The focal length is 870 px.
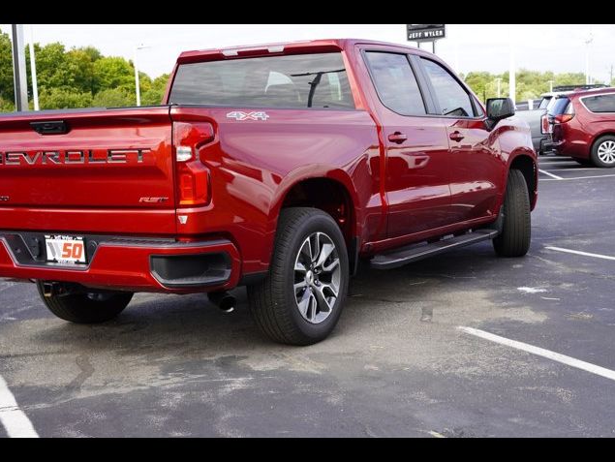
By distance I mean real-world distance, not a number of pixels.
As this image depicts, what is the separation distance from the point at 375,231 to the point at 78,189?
2.07 meters

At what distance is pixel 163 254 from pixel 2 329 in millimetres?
2113

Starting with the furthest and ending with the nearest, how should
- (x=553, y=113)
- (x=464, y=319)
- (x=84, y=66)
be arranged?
(x=84, y=66)
(x=553, y=113)
(x=464, y=319)

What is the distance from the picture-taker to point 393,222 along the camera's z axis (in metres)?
5.98

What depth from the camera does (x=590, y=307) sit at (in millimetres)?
5905

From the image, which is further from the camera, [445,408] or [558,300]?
[558,300]

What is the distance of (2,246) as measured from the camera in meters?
4.93

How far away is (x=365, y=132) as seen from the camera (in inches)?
222

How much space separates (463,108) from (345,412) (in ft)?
12.8

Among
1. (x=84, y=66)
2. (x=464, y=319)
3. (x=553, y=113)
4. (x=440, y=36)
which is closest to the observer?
(x=464, y=319)

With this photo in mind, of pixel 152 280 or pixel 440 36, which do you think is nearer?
pixel 152 280

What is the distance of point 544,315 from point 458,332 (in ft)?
2.50

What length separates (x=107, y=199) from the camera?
4524 mm

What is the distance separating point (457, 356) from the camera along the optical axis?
4.76 meters

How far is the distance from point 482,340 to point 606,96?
1463 cm

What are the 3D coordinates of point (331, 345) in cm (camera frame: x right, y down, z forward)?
(14, 68, 513)

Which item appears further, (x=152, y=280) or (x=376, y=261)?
(x=376, y=261)

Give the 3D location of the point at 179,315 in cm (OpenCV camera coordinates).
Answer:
(-90, 60, 611)

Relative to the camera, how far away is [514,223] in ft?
25.7

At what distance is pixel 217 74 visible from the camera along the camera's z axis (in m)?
6.35

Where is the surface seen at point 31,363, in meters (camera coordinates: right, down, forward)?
(-1.58, 0.76, 4.95)

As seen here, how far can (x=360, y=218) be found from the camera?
18.3 ft

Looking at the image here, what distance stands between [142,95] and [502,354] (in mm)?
62268
